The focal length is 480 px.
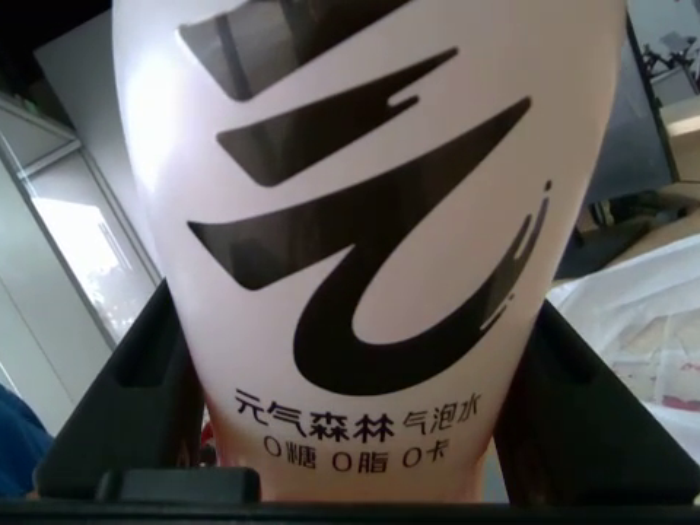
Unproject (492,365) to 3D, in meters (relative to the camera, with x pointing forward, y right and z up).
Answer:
(0.074, 0.021, -0.016)

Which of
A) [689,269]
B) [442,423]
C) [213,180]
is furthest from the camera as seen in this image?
[689,269]

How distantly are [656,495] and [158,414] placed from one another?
0.071m

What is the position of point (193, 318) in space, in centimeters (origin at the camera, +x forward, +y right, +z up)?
(7.1, -2.4, -0.9)

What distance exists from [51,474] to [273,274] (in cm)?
4.0

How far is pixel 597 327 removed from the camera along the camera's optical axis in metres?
0.604

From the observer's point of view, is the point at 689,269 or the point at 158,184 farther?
the point at 689,269

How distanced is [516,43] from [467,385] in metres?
0.047

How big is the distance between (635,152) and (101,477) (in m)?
0.836

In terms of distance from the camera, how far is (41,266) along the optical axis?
7.660 feet

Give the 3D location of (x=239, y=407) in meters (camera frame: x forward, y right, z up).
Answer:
(0.076, -0.018, -0.024)

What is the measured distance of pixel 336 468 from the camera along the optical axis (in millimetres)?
78

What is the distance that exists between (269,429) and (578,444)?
1.82 inches

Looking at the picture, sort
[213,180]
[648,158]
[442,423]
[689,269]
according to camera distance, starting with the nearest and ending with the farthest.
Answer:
[213,180] → [442,423] → [689,269] → [648,158]

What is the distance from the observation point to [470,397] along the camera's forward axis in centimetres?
7.5

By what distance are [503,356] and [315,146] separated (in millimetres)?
45

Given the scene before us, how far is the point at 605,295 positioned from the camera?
601mm

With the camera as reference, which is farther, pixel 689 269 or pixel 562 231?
pixel 689 269

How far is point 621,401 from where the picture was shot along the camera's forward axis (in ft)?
0.259

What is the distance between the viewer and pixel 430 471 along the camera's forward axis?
8.2 centimetres

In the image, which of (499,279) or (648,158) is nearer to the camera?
(499,279)

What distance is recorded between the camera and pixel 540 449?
0.249 feet

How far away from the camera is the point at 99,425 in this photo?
0.067 meters
